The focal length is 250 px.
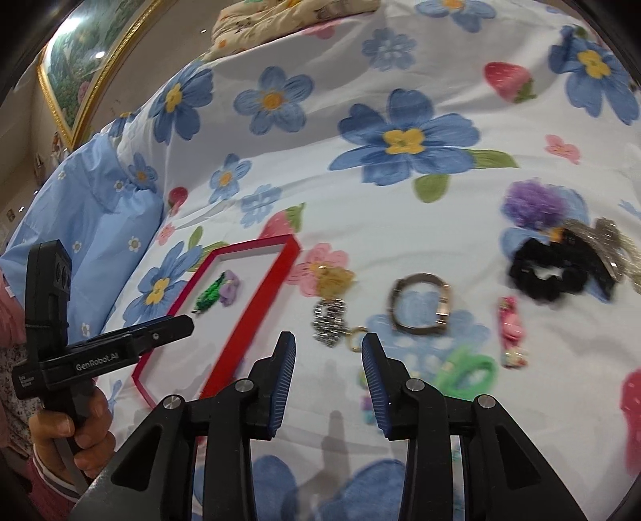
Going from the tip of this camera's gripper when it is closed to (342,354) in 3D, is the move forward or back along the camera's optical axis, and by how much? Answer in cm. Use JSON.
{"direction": "forward", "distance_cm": 8.1}

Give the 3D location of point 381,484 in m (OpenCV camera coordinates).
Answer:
(0.037, 0.138, 0.116)

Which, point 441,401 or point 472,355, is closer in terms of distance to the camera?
point 441,401

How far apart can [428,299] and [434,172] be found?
0.222 metres

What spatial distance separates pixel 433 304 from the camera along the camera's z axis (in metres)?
0.203

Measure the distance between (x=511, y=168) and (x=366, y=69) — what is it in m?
0.337

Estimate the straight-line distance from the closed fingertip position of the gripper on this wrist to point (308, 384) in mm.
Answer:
93

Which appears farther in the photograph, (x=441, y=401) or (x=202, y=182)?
(x=202, y=182)

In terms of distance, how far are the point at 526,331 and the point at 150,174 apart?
96.8 cm

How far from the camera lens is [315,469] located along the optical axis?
140 mm

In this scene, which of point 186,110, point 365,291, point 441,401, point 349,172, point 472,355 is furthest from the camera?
point 186,110

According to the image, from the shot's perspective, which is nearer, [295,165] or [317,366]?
[317,366]

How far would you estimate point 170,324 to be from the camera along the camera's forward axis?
167 mm

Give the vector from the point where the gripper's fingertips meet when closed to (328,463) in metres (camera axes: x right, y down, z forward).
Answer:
(0.001, 0.100, 0.012)

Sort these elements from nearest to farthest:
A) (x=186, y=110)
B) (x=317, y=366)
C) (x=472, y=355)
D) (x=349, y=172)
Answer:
(x=472, y=355) < (x=317, y=366) < (x=349, y=172) < (x=186, y=110)

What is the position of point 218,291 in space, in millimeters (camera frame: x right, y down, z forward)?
(-154, 24, 331)

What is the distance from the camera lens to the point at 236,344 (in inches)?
9.54

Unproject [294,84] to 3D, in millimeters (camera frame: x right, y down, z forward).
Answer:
(-66, -404, 407)

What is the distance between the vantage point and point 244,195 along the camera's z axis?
0.513 metres

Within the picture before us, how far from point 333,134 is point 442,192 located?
290 mm

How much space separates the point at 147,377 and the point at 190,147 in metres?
0.568

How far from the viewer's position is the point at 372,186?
1.153 feet

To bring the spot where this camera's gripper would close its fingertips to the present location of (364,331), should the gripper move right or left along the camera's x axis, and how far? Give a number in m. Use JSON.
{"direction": "right", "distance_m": 0.034}

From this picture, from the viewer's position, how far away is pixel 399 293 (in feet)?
0.738

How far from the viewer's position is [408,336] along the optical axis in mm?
194

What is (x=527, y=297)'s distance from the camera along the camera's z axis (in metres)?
0.159

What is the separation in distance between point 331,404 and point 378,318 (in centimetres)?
8.8
